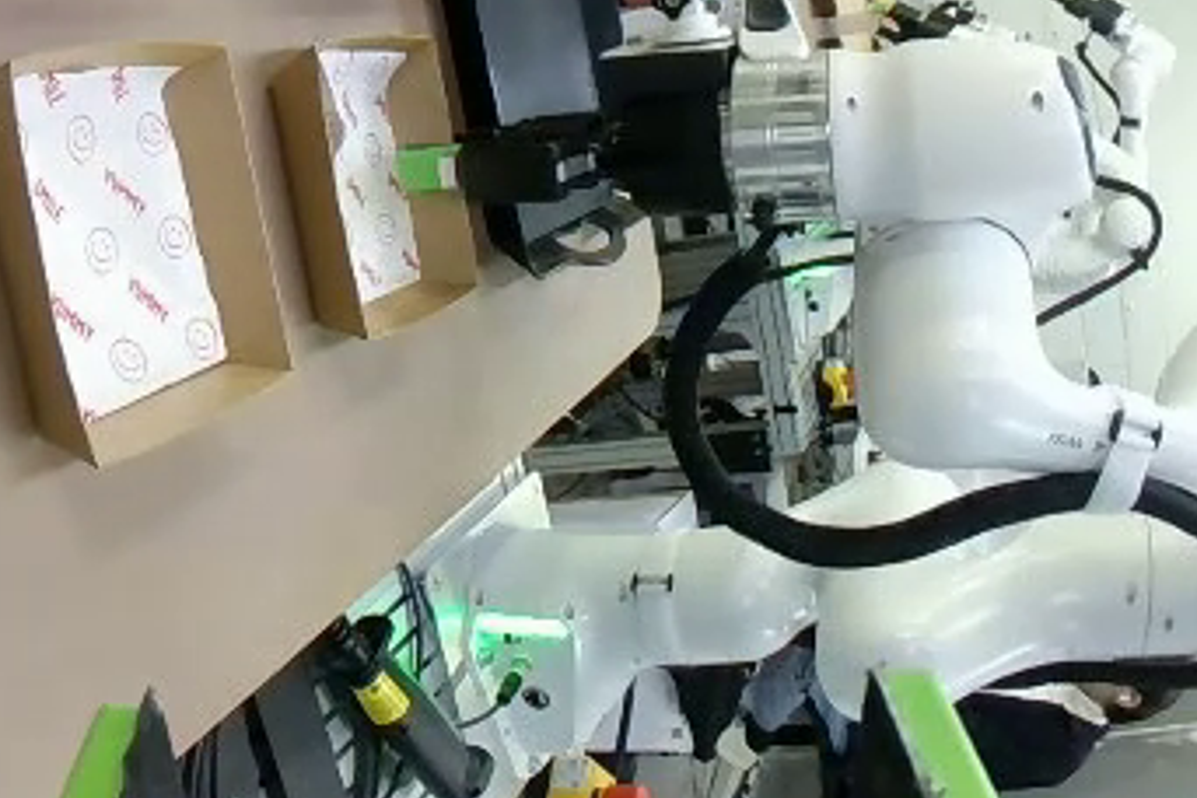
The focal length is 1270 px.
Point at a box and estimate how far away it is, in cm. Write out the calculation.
Location: (197, 99)
Endpoints: (93, 47), (171, 435)
Size in pixels = √((171 − 93)² + (435 − 47)²) = 396 px
Real size ≈ 15.5 cm
Depth = focal length × real size / size in pixels = 1270 × 15.5 / 396 = 49.7 cm
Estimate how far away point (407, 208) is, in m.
0.700
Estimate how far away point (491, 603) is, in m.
1.003
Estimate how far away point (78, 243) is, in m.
0.456
